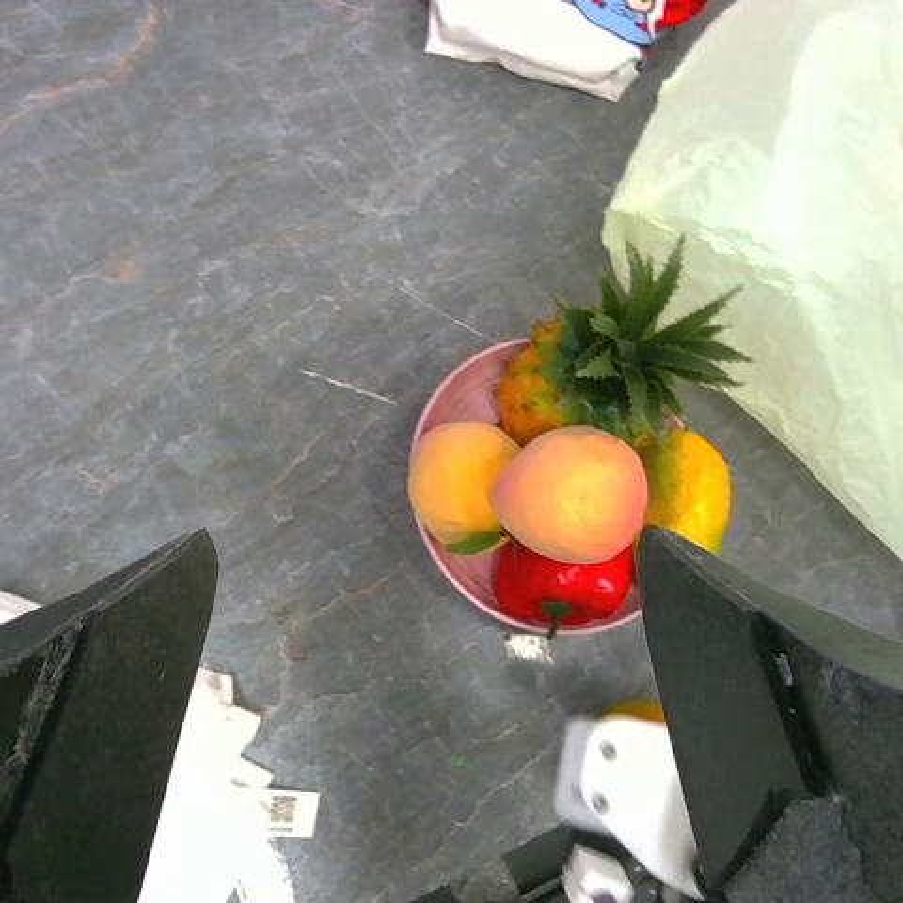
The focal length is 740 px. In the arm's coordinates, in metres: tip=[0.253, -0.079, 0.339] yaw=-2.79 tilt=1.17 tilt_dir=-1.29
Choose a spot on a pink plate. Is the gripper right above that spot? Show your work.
Pink plate: at (465, 399)
Where the gripper would land: (348, 630)
Gap right in the image ≈ 0.075 m
Gap up in the image ≈ 0.155 m
Image right, in the arm's axes = (cos(yaw), sin(yaw)) = (cos(-2.79), sin(-2.79)) = (-0.939, -0.344)
Image up, in the arm's axes = (-sin(yaw), cos(yaw)) = (0.344, -0.939)
Move = gap right * image right + gap up * image up = 0.075 * (-0.939, -0.344) + 0.155 * (0.344, -0.939) = (-0.017, -0.171) m
New position = tip + move = (0.253, -0.079) + (-0.017, -0.171) = (0.236, -0.250) m
Distance to move = sqrt((-0.017)^2 + (-0.171)^2) = 0.172 m
Lined up (within 0.02 m)? 0.172 >= 0.02, so no
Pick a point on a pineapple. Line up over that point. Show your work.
Pineapple: at (602, 367)
Where the gripper would land: (348, 630)
Gap right in the image ≈ 0.107 m
Gap up in the image ≈ 0.111 m
Image right, in the arm's axes = (cos(yaw), sin(yaw)) = (cos(-2.79), sin(-2.79)) = (-0.939, -0.344)
Image up, in the arm's axes = (-sin(yaw), cos(yaw)) = (0.344, -0.939)
Move = gap right * image right + gap up * image up = 0.107 * (-0.939, -0.344) + 0.111 * (0.344, -0.939) = (-0.062, -0.141) m
New position = tip + move = (0.253, -0.079) + (-0.062, -0.141) = (0.191, -0.220) m
Distance to move = sqrt((-0.062)^2 + (-0.141)^2) = 0.154 m
Lined up already (within 0.02 m)? 0.154 >= 0.02, so no
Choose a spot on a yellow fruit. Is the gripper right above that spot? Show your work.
Yellow fruit: at (456, 465)
Where the gripper would land: (348, 630)
Gap right in the image ≈ 0.055 m
Gap up in the image ≈ 0.089 m
Image right, in the arm's axes = (cos(yaw), sin(yaw)) = (cos(-2.79), sin(-2.79)) = (-0.939, -0.344)
Image up, in the arm's axes = (-sin(yaw), cos(yaw)) = (0.344, -0.939)
Move = gap right * image right + gap up * image up = 0.055 * (-0.939, -0.344) + 0.089 * (0.344, -0.939) = (-0.021, -0.102) m
New position = tip + move = (0.253, -0.079) + (-0.021, -0.102) = (0.232, -0.181) m
Distance to move = sqrt((-0.021)^2 + (-0.102)^2) = 0.104 m
Lined up (within 0.02 m)? 0.104 >= 0.02, so no
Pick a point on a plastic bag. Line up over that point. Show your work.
Plastic bag: at (828, 149)
Where the gripper would land: (348, 630)
Gap right in the image ≈ 0.256 m
Gap up in the image ≈ 0.259 m
Image right, in the arm's axes = (cos(yaw), sin(yaw)) = (cos(-2.79), sin(-2.79)) = (-0.939, -0.344)
Image up, in the arm's axes = (-sin(yaw), cos(yaw)) = (0.344, -0.939)
Move = gap right * image right + gap up * image up = 0.256 * (-0.939, -0.344) + 0.259 * (0.344, -0.939) = (-0.151, -0.331) m
New position = tip + move = (0.253, -0.079) + (-0.151, -0.331) = (0.102, -0.410) m
Distance to move = sqrt((-0.151)^2 + (-0.331)^2) = 0.364 m
Lined up already (within 0.02 m)? 0.364 >= 0.02, so no
